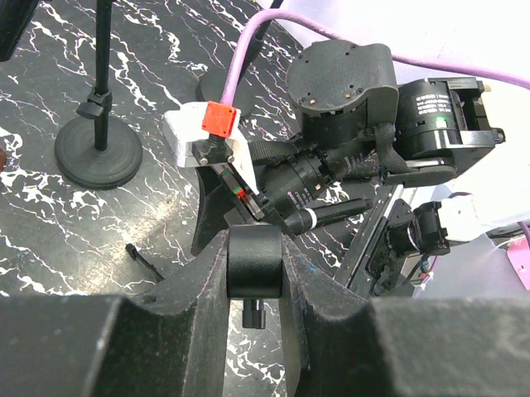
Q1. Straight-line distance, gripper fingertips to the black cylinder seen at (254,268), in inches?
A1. 1.1 in

